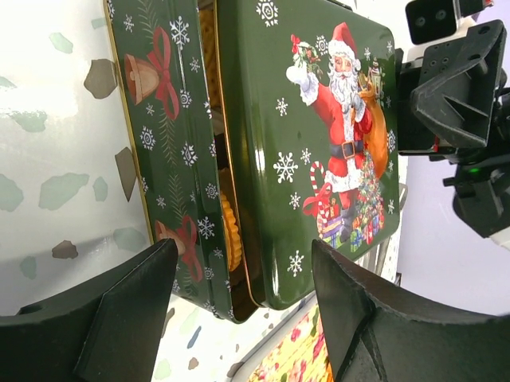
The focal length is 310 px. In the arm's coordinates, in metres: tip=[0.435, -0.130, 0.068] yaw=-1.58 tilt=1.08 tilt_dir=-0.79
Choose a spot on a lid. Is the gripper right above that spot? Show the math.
Lid: pixel (308, 65)
Where the gripper would land: (237, 243)
Offset right in the image ≈ 0.045 m
Offset up in the image ≈ 0.089 m
Image right, in the arm's axes = (cos(yaw), sin(yaw)) = (cos(-1.58), sin(-1.58)) = (-0.009, -1.000)
Image up, in the arm's axes = (-sin(yaw), cos(yaw)) = (1.000, -0.009)
Move = offset right × image right + offset up × image up = 0.045 × (-0.009, -1.000) + 0.089 × (1.000, -0.009) = (0.089, -0.046) m
Goal = tip + move = (0.435, -0.130) + (0.089, -0.046) = (0.524, -0.176) m
Length of the move = √(0.089² + (-0.046)²) = 0.100 m
Lined up (within 0.02 m)? 0.100 ≥ 0.02, so no
